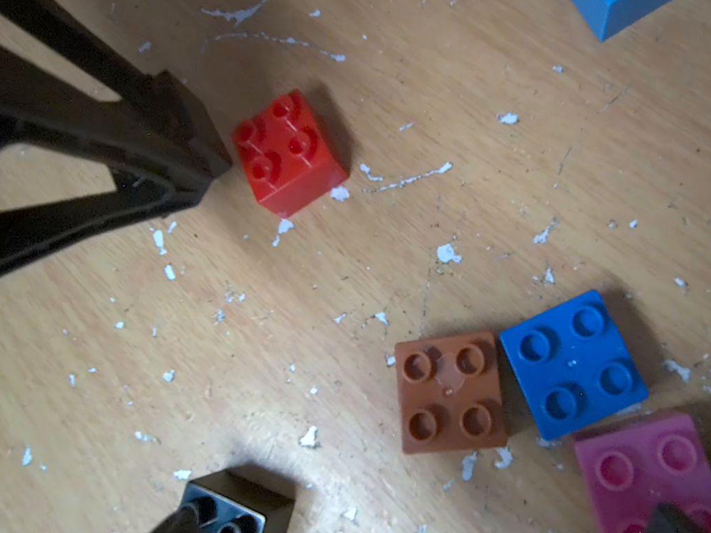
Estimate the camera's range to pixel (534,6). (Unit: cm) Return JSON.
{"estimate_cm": 17.3}
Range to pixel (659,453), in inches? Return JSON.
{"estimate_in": 4.4}
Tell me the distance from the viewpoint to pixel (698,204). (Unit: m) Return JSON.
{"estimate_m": 0.140}
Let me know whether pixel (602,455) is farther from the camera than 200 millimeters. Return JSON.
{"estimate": false}
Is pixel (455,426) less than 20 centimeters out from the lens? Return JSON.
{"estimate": true}
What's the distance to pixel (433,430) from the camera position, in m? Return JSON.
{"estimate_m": 0.132}
